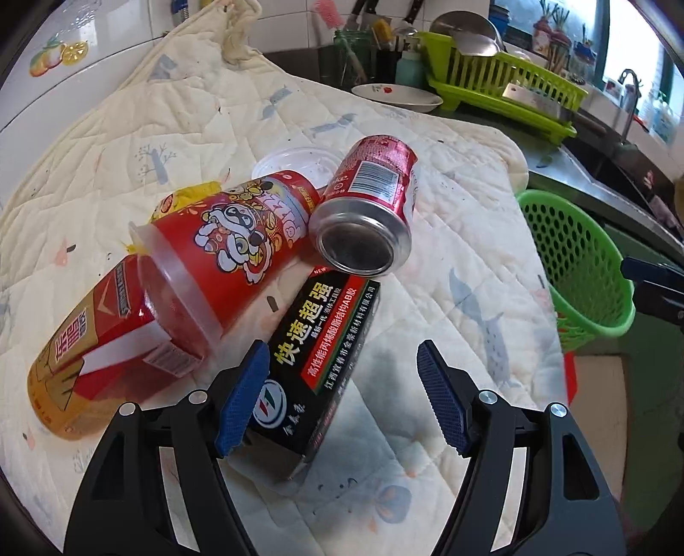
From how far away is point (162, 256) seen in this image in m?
0.096

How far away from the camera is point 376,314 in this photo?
6.54 inches

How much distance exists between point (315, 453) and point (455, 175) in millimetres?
290

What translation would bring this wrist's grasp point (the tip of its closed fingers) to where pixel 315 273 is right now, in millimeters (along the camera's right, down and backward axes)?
(-17, -36, -32)

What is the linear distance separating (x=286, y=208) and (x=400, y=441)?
0.147 metres

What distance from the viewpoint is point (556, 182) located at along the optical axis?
0.318 meters

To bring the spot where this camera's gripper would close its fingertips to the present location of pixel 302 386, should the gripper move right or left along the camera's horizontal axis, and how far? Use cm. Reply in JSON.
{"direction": "left", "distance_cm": 2.0}

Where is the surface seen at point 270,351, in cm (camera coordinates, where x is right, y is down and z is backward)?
(-3.8, 3.9, -12.9)

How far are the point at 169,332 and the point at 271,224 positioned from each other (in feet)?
0.260

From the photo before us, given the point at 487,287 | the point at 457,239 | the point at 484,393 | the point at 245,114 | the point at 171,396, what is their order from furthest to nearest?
the point at 245,114, the point at 457,239, the point at 487,287, the point at 171,396, the point at 484,393

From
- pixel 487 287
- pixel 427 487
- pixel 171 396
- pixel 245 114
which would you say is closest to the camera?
pixel 427 487

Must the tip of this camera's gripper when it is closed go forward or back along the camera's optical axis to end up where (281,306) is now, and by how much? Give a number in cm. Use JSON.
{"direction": "forward", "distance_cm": 3.9}

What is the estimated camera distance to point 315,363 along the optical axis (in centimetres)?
12.6

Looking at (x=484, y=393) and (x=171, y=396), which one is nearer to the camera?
(x=484, y=393)

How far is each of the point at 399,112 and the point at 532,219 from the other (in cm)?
28.9

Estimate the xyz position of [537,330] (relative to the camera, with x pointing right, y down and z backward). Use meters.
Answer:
(0.143, 0.041, -0.154)

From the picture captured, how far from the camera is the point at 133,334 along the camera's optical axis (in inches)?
3.49

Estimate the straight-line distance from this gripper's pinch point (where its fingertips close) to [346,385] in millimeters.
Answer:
25

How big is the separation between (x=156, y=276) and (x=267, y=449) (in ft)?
0.338

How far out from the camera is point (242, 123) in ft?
1.015

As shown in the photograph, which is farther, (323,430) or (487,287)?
(487,287)

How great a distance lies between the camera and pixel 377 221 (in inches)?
5.39

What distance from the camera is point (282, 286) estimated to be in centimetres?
17.9

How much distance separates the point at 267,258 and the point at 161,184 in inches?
7.94

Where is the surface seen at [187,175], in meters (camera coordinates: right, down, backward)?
(-0.181, -0.116, -0.251)

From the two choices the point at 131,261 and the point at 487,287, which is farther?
the point at 487,287

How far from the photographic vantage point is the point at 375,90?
1.549 ft
